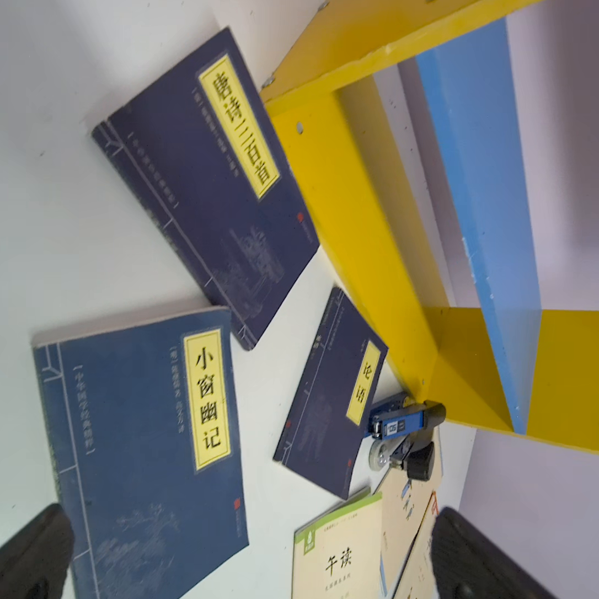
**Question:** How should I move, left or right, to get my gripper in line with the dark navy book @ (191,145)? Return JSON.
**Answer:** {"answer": "left"}

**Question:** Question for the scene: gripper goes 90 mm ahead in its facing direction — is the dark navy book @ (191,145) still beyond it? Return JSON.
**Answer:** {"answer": true}

